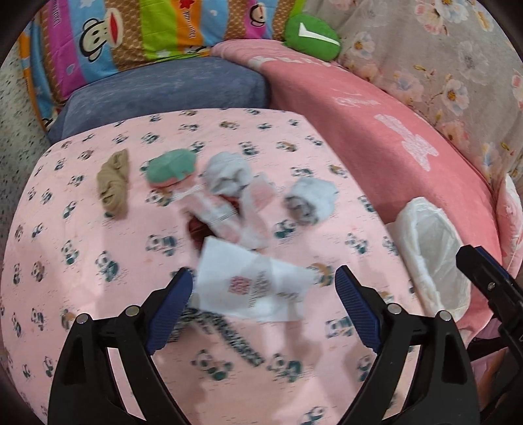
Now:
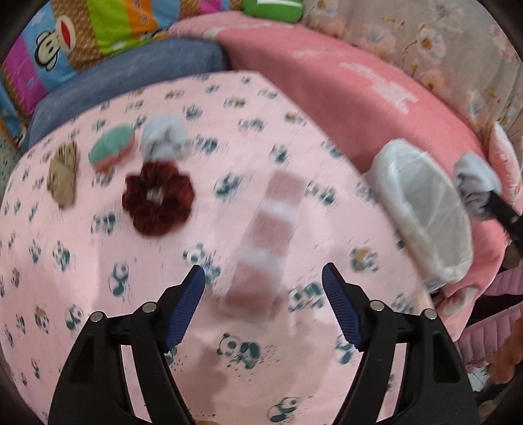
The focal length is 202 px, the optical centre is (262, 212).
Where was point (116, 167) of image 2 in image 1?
[175, 190]
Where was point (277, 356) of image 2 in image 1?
[314, 372]
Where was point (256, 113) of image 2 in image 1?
[305, 160]
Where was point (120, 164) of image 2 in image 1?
[180, 188]
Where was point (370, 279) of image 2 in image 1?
hidden
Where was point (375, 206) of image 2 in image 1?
[396, 257]
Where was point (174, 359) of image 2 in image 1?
[227, 374]
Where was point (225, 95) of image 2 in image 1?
[276, 136]
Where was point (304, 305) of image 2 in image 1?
[338, 334]
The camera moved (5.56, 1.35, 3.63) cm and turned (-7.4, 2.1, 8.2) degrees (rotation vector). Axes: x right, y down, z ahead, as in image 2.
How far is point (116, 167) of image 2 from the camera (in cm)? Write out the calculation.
Match in image 1: (175, 190)
Lens distortion: too large to triangulate
Depth by eye ≈ 20.3 cm
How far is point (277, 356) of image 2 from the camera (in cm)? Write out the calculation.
Match in image 1: (314, 372)
Lens distortion: too large to triangulate
Depth by eye ≈ 13.8 cm
